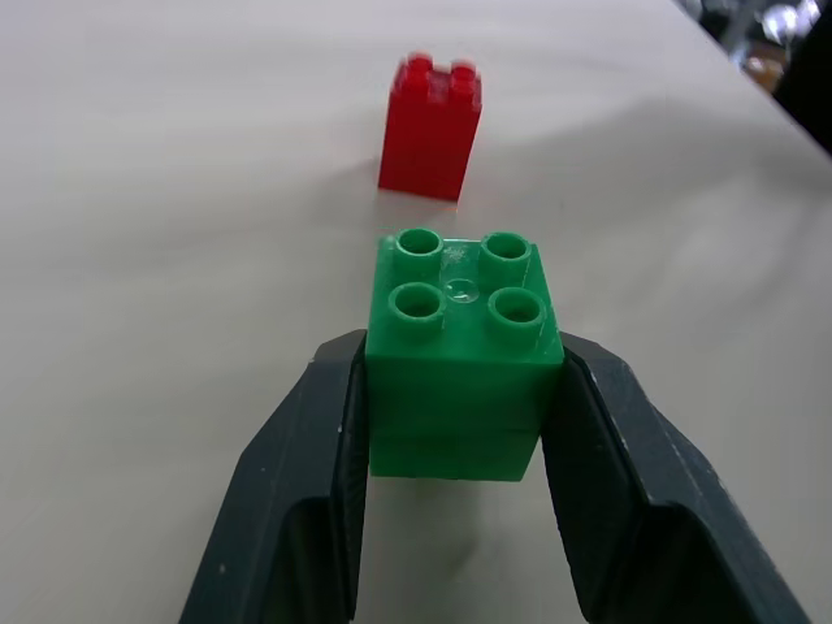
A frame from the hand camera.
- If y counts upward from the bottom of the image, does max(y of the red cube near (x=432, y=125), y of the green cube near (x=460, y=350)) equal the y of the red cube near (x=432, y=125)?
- Yes.
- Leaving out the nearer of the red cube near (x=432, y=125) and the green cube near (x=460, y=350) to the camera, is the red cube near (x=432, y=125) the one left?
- Yes.
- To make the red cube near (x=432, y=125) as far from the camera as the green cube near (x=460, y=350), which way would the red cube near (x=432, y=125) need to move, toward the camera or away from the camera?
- Toward the camera.
